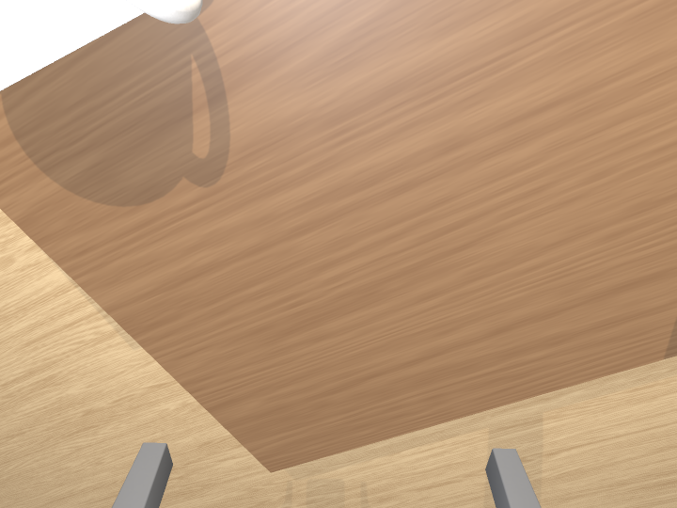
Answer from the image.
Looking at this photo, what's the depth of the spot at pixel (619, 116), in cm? The spot at pixel (619, 116) sits about 24.3 cm away.
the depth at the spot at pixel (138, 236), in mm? Somewhere near 293 mm.
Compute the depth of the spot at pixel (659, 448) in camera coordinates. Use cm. It's roughly 150.9 cm from the lens.
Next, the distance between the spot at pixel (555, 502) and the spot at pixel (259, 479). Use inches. Just about 43.1 in.
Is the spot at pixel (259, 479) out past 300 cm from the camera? no
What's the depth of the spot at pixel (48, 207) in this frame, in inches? The depth is 11.1 in.
